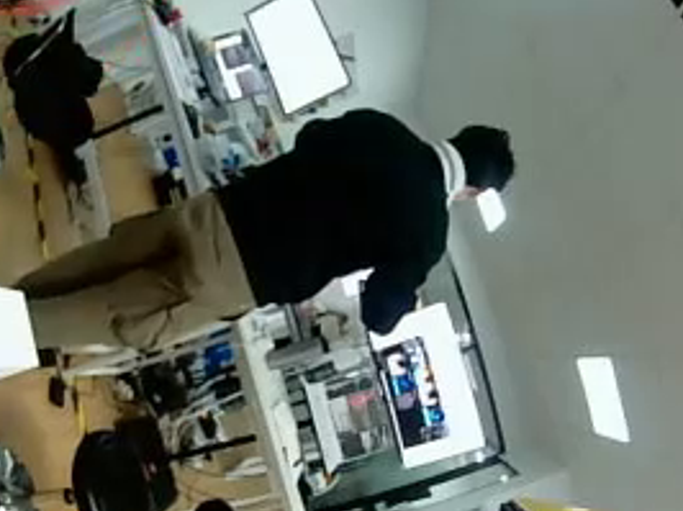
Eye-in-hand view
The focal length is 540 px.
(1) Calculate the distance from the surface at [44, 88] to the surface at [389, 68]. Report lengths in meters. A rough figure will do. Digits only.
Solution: 4.2
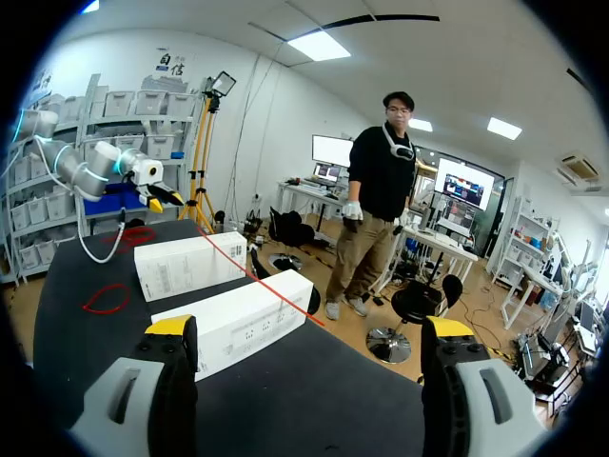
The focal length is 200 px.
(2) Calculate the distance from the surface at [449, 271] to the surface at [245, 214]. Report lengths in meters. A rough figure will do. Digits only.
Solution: 3.4
